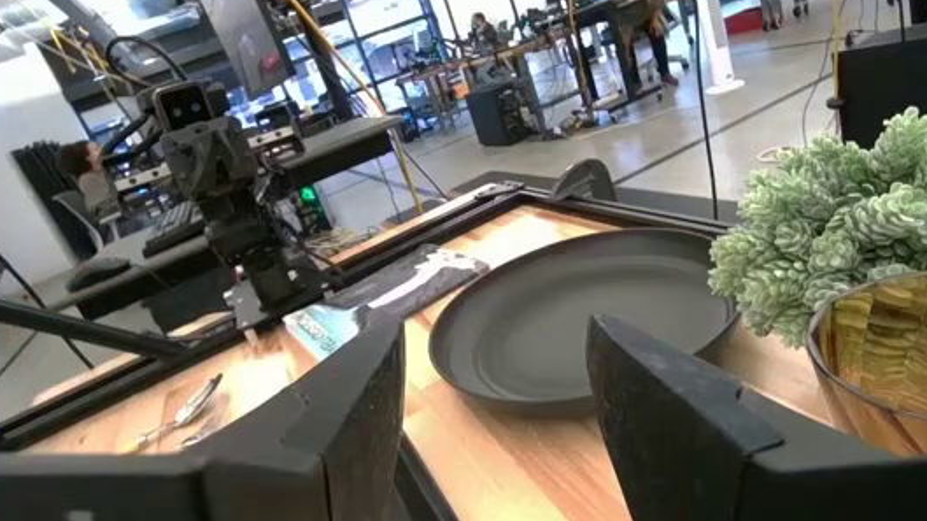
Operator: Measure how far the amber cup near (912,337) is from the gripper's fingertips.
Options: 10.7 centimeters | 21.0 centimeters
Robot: 21.0 centimeters
